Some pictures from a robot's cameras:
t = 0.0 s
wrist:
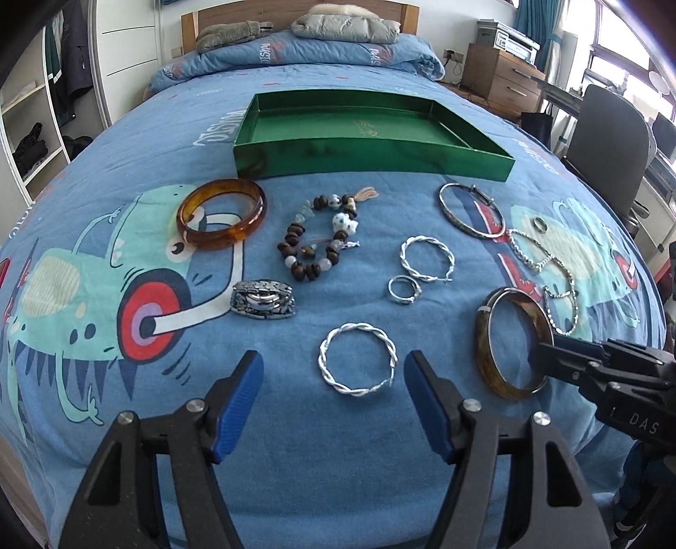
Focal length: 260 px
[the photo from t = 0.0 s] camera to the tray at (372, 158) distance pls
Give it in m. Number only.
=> 0.213
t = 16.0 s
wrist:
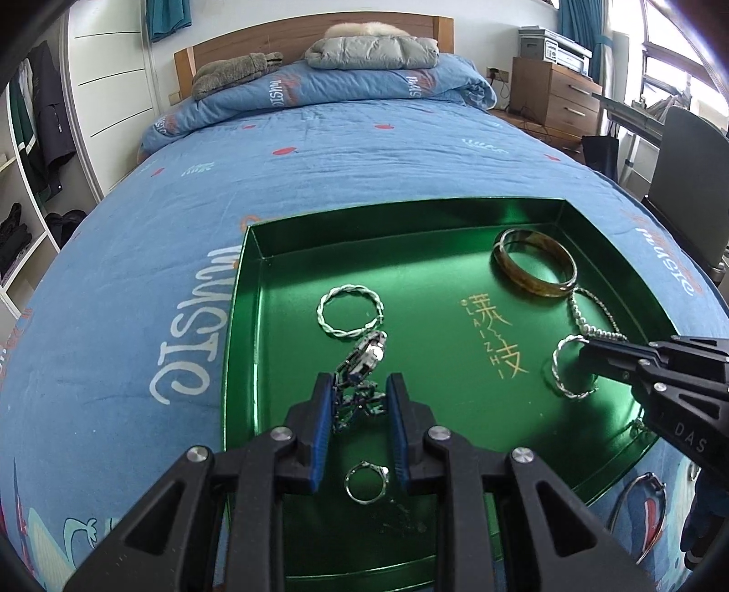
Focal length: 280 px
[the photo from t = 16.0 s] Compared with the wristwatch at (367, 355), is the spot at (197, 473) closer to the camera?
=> yes
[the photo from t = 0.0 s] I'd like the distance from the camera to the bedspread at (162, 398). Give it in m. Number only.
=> 0.111
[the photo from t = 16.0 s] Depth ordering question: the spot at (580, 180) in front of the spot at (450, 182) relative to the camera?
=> no
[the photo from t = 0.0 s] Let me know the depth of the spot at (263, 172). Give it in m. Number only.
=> 0.207
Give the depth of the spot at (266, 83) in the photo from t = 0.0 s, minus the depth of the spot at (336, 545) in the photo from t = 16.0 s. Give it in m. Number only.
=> 0.441
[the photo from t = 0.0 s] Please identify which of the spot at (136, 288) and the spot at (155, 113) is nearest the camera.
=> spot at (136, 288)
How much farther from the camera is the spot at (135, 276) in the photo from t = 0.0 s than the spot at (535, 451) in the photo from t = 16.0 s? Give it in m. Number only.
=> 0.044
